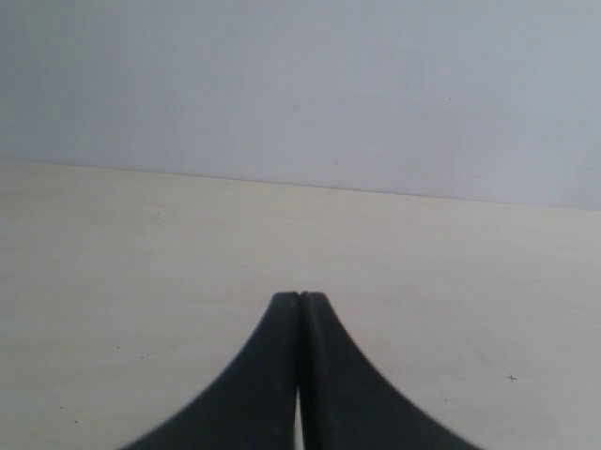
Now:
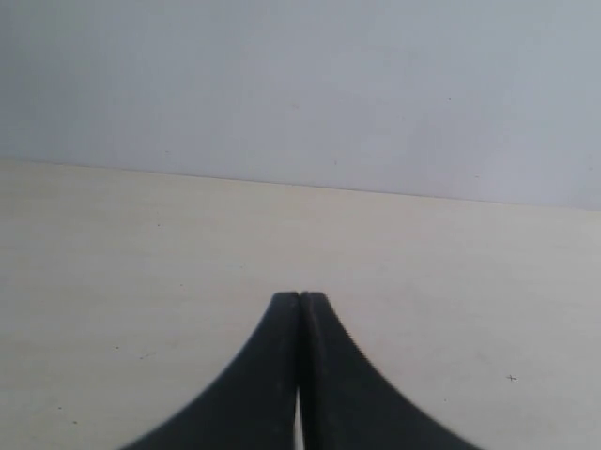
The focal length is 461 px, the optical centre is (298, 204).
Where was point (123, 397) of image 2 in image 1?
[124, 396]
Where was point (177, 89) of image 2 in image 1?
[177, 89]
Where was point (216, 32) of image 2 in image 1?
[217, 32]
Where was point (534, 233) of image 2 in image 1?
[534, 233]
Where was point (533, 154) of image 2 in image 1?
[534, 154]
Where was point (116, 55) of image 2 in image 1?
[117, 55]
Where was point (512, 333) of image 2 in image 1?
[512, 333]
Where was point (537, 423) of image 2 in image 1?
[537, 423]
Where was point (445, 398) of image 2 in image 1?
[445, 398]
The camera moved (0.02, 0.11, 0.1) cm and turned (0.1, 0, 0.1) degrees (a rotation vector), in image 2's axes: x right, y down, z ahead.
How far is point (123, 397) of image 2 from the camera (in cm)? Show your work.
Match in image 1: (124, 396)
Lens distortion: small
With the camera's turn undone = (124, 396) rotated by (-0.1, 0, -0.1) degrees = (124, 397)
Parallax in x = 124 - 123 = 1 px, too small to triangulate
Estimated depth ≈ 32.1 cm
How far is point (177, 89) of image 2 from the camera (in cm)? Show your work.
Match in image 1: (177, 89)
Lens distortion: small
With the camera's turn undone = (177, 89) rotated by (-0.1, 0, -0.1) degrees = (177, 90)
Parallax in y = 90 - 89 = 1 px, too small to triangulate
Estimated depth ≈ 61.4 cm
